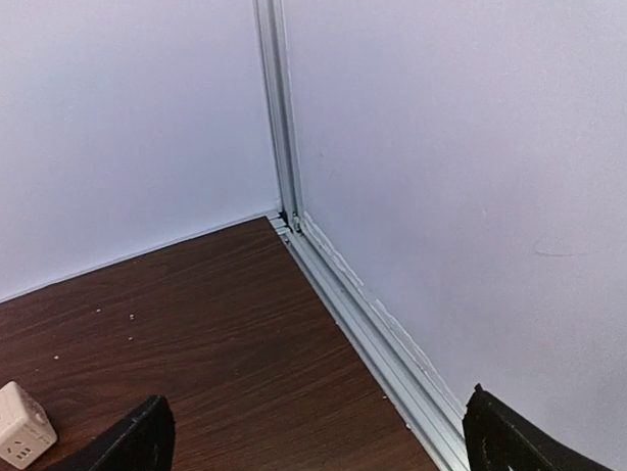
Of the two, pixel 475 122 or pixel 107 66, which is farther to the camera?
pixel 107 66

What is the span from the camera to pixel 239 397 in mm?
282

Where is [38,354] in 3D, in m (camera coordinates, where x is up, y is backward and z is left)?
(-0.147, -0.319, 0.342)

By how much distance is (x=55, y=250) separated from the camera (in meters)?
0.436

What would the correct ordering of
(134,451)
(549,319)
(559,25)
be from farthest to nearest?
(549,319), (559,25), (134,451)

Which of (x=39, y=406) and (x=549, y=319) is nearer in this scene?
(x=549, y=319)

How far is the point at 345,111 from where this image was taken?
0.330 metres

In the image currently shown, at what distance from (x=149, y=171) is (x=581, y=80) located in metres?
0.491

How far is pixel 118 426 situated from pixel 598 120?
20.5 cm

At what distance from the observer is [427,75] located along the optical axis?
20.9 centimetres

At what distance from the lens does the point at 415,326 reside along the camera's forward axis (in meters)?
0.316

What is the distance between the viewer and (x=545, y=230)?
157 mm

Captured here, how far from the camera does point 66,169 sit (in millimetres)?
394

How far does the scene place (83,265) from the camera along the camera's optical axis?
18.31 inches

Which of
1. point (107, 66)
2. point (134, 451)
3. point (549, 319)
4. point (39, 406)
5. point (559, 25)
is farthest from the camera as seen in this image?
point (107, 66)

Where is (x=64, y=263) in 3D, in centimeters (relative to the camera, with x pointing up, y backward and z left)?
(-4.4, -45.1, 39.4)

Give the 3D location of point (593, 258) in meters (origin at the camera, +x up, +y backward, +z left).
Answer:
(-0.012, -0.131, -0.138)

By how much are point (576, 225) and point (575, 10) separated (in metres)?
0.103

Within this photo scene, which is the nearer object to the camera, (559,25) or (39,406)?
(559,25)

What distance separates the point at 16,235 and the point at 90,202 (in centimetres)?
14.3

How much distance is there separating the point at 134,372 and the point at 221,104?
358 mm

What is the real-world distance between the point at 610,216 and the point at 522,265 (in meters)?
0.068

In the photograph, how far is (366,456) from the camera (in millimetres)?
230
